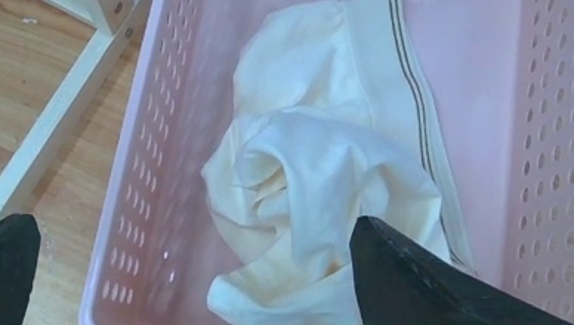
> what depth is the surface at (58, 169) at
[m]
around 0.357 metres
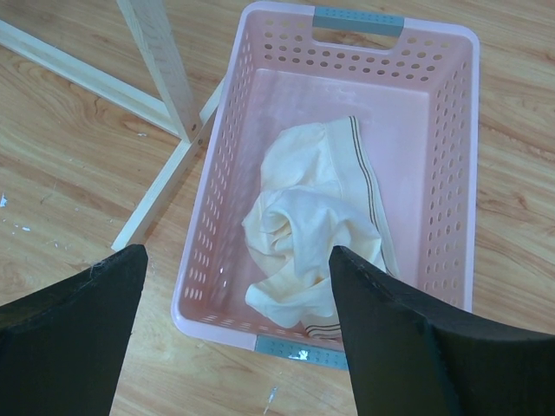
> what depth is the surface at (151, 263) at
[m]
around 0.354 metres
